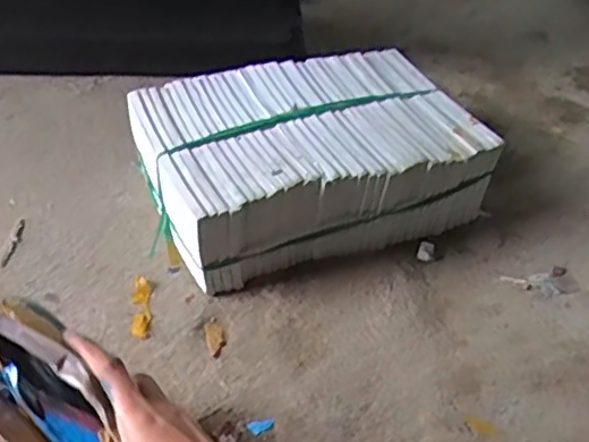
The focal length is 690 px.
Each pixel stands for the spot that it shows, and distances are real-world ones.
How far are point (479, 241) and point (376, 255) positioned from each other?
0.496ft

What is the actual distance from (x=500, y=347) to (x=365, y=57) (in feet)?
1.544

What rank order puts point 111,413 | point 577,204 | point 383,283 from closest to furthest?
point 111,413, point 383,283, point 577,204

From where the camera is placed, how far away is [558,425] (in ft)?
2.433

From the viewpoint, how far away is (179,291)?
84.5cm

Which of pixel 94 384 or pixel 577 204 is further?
pixel 577 204

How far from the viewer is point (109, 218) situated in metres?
0.943

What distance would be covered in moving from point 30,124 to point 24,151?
68mm

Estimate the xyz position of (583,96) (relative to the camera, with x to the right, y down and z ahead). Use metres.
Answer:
(0.532, -0.228, 1.262)

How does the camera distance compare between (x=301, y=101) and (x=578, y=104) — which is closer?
(x=301, y=101)

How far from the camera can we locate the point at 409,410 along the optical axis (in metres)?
0.746

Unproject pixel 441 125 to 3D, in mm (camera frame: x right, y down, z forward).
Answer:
(196, -128, 920)

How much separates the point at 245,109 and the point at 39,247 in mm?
319

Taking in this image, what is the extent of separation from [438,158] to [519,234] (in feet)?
0.581

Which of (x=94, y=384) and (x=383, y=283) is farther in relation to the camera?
(x=383, y=283)

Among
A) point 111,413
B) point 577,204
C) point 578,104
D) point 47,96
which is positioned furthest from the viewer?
point 578,104

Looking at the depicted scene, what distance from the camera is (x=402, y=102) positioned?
3.153ft

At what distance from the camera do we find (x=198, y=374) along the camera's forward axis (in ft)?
2.494

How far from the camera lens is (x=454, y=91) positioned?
1211 mm

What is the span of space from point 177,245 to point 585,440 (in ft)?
1.689

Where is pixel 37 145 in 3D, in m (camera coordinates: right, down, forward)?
(-0.387, -0.114, 1.044)

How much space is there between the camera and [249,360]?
778mm

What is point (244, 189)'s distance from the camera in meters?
0.790
